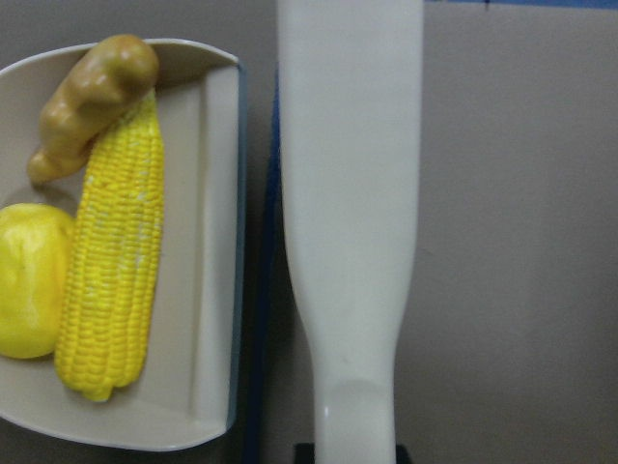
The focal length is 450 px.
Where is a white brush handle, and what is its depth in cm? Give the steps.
Position in the image: (349, 53)
Endpoints: (285, 232), (415, 232)
Size in the image = 415 - 285 = 130 px
Real size ≈ 3.6 cm
Distance = focal length · real size / size in the image = 450 · 3.6 / 130 = 12.5 cm
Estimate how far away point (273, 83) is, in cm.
29.1
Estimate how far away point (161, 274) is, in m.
0.294
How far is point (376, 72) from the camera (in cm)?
11.8
